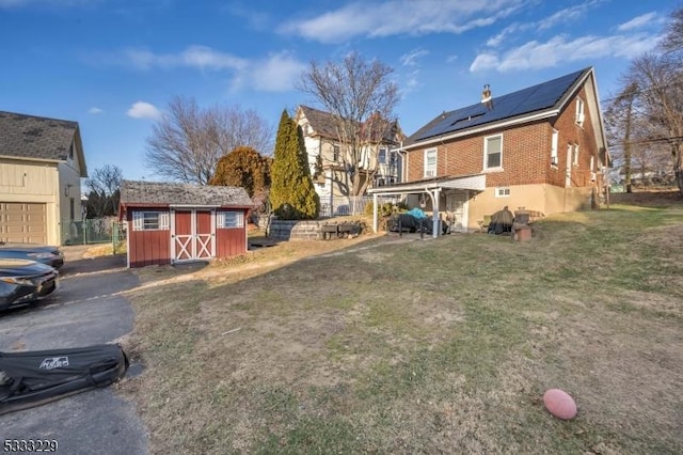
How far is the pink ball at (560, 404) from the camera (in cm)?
282.2
